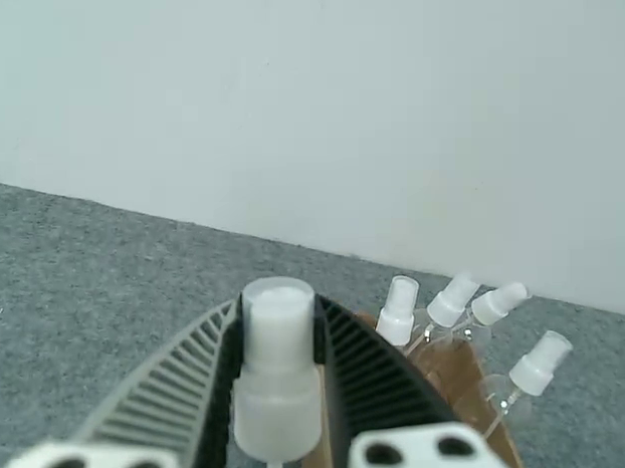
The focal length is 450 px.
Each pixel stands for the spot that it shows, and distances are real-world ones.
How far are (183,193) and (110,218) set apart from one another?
85mm

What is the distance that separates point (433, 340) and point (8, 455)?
302mm

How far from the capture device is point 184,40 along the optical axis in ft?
1.332

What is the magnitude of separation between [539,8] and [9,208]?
1.633 ft

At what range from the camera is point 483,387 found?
0.343 m

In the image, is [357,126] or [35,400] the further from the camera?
[357,126]

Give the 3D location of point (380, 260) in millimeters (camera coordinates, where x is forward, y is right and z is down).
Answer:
(550, 82, 32)

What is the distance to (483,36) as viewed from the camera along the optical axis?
16.44 inches

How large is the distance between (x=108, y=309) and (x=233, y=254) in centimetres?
12.7

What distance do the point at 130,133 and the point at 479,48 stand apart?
1.121 feet

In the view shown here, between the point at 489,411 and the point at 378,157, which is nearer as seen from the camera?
the point at 489,411

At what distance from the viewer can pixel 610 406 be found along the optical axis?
17.20 inches

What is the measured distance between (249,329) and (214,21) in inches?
14.06

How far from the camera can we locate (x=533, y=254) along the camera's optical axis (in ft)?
1.830

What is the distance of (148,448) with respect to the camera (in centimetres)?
7.4

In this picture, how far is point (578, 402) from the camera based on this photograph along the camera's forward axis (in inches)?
16.87

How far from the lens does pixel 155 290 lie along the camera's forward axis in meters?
0.376

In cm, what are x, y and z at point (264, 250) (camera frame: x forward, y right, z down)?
(45.9, -4.8, 1.7)

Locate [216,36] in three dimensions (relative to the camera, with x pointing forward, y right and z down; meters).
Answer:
(0.406, -0.085, -0.176)

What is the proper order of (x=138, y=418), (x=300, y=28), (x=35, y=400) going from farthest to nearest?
(x=300, y=28)
(x=35, y=400)
(x=138, y=418)

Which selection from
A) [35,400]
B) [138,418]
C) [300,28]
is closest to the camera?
[138,418]

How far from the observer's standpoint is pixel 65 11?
388mm

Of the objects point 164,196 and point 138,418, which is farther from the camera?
point 164,196
